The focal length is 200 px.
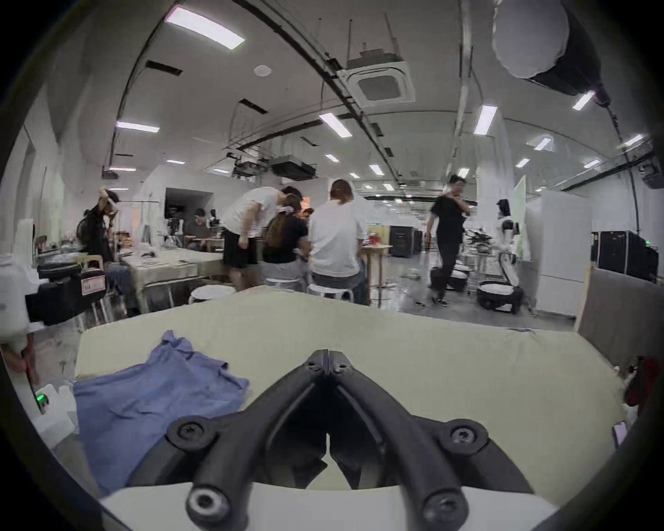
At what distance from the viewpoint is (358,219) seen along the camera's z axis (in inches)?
54.71

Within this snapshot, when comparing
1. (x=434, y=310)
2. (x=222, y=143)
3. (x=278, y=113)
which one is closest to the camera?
(x=434, y=310)

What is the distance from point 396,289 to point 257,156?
671.6 centimetres

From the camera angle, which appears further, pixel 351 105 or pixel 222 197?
pixel 222 197

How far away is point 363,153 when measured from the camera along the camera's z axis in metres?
6.760

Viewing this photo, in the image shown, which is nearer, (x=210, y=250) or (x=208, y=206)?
(x=210, y=250)

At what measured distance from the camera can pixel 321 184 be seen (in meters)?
6.951

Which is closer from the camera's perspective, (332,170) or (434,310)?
(434,310)

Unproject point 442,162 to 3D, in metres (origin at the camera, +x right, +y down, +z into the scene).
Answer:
(4.425, -4.134, 6.371)

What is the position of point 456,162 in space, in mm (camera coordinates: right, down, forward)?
(4377, -3647, 5398)

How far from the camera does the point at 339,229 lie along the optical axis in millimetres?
1372

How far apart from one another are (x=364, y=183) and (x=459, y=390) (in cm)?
842.8

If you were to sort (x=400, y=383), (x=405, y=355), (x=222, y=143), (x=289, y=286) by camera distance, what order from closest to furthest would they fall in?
(x=400, y=383), (x=405, y=355), (x=289, y=286), (x=222, y=143)

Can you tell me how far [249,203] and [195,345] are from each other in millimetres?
1503

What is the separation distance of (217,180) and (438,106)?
7630 millimetres

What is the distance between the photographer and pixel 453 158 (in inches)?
214.36

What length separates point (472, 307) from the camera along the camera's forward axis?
2.250 meters

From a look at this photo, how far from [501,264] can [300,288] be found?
8.671 ft

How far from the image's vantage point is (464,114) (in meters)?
3.739

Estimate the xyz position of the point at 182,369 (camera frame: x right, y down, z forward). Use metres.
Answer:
(-0.394, 0.272, 0.374)

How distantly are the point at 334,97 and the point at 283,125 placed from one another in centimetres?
211.9

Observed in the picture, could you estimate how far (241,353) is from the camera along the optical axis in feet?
1.707

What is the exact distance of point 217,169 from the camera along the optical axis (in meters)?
5.859
